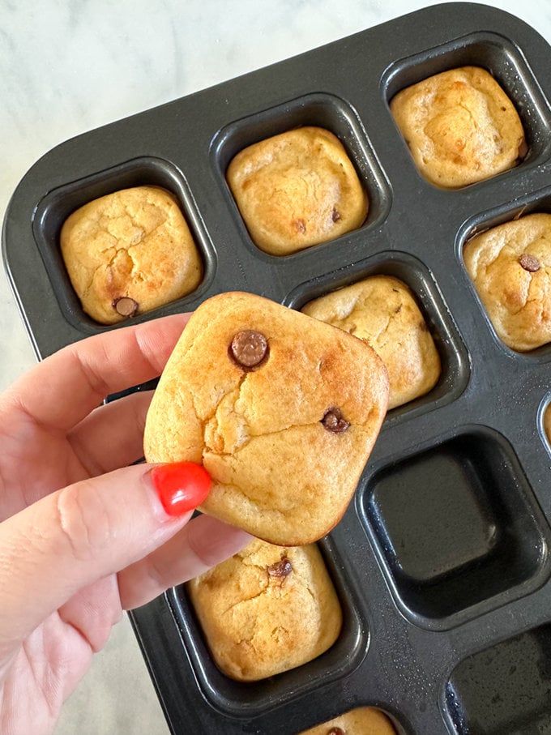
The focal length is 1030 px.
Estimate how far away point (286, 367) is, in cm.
24.7
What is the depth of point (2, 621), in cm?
23.4
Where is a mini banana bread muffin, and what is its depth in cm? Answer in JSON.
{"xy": [268, 414], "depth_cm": 24.7}
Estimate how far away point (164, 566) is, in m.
0.33
